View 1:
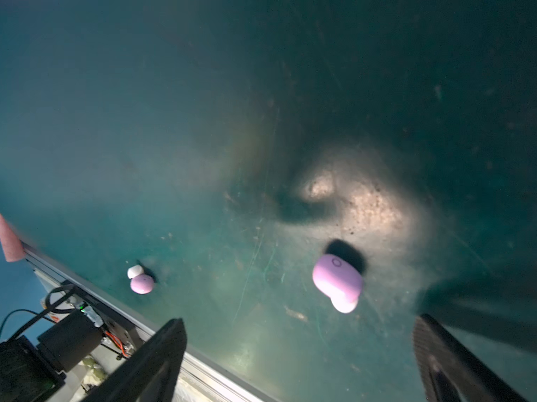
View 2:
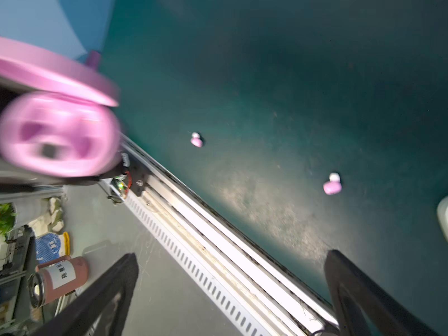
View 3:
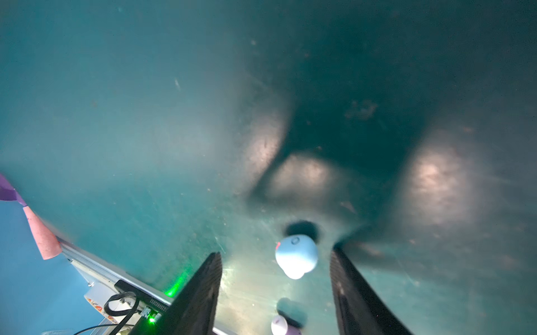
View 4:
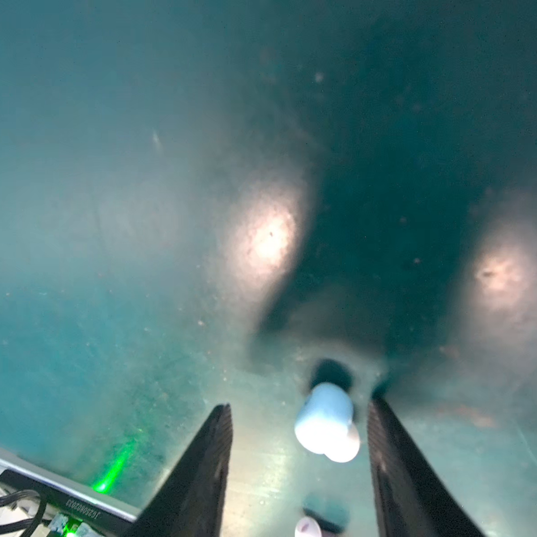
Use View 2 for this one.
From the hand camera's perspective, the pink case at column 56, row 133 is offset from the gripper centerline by 5.6cm up.
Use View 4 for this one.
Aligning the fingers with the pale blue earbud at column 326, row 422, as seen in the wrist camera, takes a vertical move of 0.8cm up.
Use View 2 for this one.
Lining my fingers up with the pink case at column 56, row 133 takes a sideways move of 8.3cm to the left.
